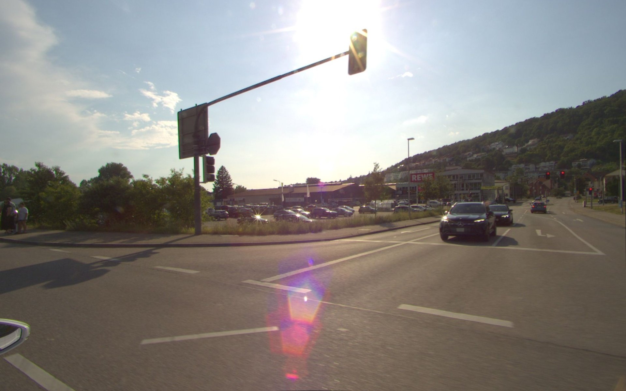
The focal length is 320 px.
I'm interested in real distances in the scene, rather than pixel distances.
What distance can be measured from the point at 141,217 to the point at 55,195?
19.5ft

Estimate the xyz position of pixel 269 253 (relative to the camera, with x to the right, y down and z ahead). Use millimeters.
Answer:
(-1376, 1571, 10136)

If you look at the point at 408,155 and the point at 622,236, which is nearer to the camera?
the point at 622,236

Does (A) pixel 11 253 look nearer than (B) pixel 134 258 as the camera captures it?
No

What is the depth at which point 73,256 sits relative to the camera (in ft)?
29.9

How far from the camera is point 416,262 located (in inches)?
333

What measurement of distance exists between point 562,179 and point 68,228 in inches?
2683

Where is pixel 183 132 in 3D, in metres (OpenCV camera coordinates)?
(-6.20, -3.17, 15.22)

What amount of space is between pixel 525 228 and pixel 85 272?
2235 centimetres

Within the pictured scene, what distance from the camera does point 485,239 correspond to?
42.9ft

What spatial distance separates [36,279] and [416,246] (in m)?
10.9

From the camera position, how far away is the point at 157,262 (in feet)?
27.0

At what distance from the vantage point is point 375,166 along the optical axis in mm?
29522

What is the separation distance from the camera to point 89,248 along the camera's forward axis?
10840mm

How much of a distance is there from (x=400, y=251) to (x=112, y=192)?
14075 millimetres

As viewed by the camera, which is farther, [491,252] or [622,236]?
[622,236]

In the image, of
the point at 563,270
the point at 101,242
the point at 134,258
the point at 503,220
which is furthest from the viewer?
the point at 503,220

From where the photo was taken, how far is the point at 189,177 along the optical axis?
16402 millimetres

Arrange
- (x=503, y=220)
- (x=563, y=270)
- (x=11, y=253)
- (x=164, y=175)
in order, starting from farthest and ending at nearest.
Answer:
(x=503, y=220) → (x=164, y=175) → (x=11, y=253) → (x=563, y=270)

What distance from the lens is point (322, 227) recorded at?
18.9 meters

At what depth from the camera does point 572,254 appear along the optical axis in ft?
32.0

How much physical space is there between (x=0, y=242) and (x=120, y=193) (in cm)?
496

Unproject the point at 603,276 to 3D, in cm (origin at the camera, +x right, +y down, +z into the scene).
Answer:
(609, 152, 672)
